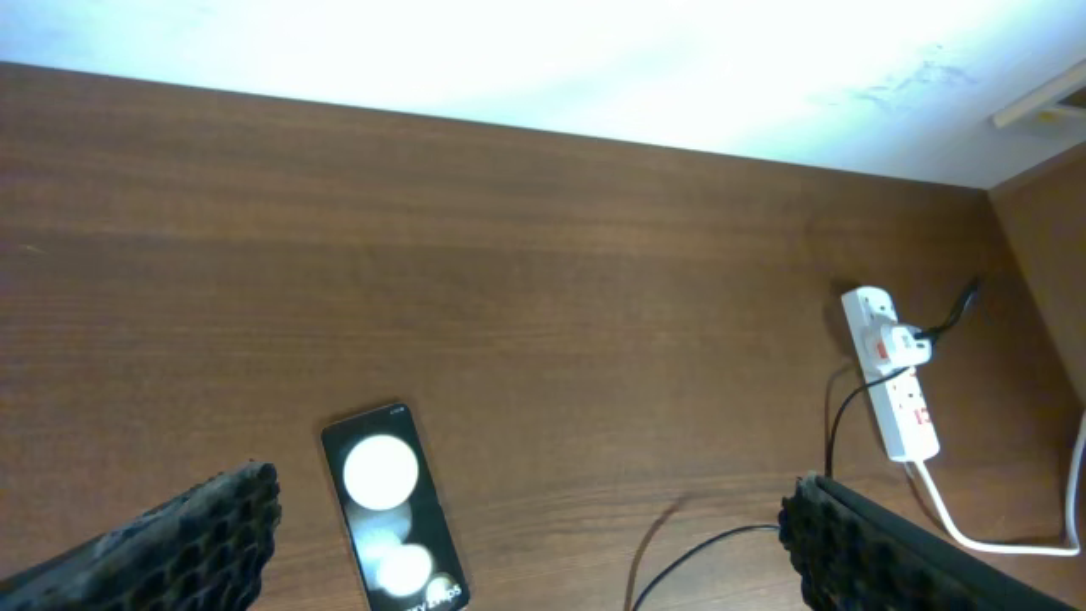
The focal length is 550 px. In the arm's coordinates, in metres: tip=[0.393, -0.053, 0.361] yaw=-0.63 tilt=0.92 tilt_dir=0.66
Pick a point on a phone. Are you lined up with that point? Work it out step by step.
Phone: pixel (386, 493)
Going straight down, the gripper lands at: (376, 534)
Gap right in the picture ≈ 0.003 m
Gap up in the picture ≈ 0.030 m
Picture right, in the arm's axes = (cos(yaw), sin(yaw)) = (cos(-0.63), sin(-0.63)) = (0.808, -0.589)
Picture up, in the arm's axes = (-sin(yaw), cos(yaw)) = (0.589, 0.808)
Move = gap right × picture right + gap up × picture up = 0.003 × (0.808, -0.589) + 0.030 × (0.589, 0.808) = (0.020, 0.022) m
Target = tip + move = (0.393, -0.053) + (0.020, 0.022) = (0.413, -0.031) m
Length of the move = √(0.020² + 0.022²) = 0.030 m
Lined up (within 0.02 m)? 0.030 ≥ 0.02, so no
